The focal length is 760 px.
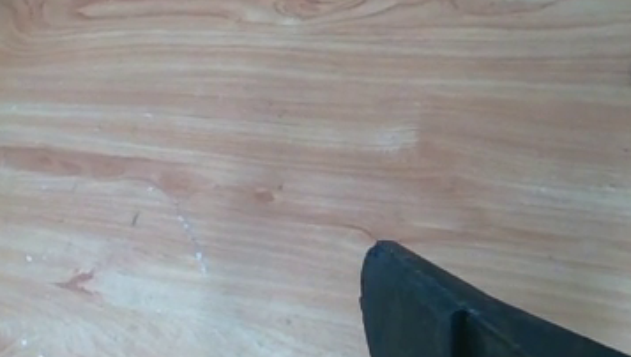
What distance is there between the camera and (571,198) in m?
0.326

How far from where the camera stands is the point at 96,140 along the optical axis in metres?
0.401

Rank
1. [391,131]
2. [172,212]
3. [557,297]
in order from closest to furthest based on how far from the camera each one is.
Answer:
[557,297] → [391,131] → [172,212]

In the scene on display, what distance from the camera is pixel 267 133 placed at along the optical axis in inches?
14.62

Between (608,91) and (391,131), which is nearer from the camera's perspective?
(608,91)

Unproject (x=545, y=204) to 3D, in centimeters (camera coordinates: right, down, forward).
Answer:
(8.9, 1.0, 32.8)

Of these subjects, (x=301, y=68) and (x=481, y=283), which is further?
(x=301, y=68)

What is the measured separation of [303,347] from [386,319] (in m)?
0.216

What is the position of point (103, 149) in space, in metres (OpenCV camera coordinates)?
(-0.115, -0.016, 0.399)

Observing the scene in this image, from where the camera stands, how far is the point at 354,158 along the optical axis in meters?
0.355

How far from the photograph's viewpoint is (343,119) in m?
0.361

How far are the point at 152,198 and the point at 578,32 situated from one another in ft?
0.682

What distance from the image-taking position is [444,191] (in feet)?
1.118

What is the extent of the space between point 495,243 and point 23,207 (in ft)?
0.812

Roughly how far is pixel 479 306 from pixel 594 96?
0.244 m

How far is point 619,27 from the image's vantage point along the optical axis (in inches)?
13.16

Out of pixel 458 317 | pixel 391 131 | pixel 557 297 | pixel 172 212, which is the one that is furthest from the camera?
pixel 172 212

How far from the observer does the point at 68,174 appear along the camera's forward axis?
40.2cm

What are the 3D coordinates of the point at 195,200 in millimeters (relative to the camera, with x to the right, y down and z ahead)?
(-61, 11, 375)

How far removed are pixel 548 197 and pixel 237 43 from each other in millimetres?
163

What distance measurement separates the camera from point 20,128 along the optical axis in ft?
1.379

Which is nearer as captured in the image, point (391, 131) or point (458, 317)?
point (458, 317)

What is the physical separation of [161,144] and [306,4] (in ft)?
0.334
